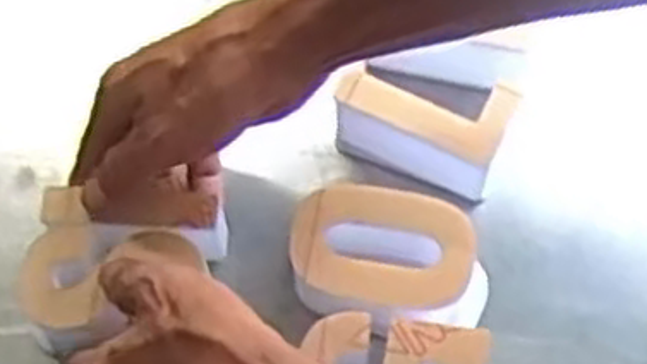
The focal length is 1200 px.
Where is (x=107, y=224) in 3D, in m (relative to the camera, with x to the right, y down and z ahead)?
(-0.101, 0.020, 0.563)

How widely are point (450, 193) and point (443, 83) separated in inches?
2.58

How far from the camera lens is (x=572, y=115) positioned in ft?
1.97

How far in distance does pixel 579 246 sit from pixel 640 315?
0.05m

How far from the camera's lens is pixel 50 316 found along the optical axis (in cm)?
54.4

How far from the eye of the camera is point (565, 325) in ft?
1.94

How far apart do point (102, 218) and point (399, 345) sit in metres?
0.15

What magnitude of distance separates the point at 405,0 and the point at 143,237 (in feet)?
0.56

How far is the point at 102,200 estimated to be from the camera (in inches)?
21.99

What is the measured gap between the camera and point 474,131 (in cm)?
58.2

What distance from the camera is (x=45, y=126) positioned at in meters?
0.64

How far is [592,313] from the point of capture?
592 millimetres

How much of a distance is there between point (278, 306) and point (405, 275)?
0.256 feet

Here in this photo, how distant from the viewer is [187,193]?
1.873 ft

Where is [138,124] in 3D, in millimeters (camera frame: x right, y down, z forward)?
(-80, -24, 524)

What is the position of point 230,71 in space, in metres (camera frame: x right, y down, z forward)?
(-0.038, -0.045, 0.498)

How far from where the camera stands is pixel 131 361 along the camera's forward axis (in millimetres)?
467
